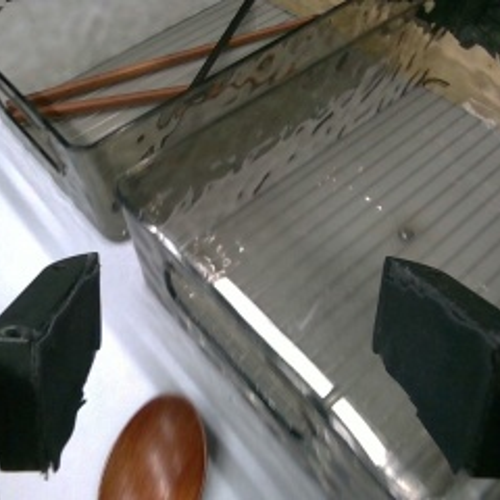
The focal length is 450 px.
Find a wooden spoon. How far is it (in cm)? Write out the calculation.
Pixel: (155, 467)
Endpoints: (115, 447), (205, 447)
Span in the image = 205 − 115 = 90 px
Physical span ≈ 3.8 cm
Depth = focal length × physical span / span in the image = 450 × 3.8 / 90 = 19.0 cm
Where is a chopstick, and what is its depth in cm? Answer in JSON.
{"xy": [78, 88], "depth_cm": 32.7}
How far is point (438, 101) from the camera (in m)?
0.308
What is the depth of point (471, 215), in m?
0.256
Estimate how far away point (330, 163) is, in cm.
28.4
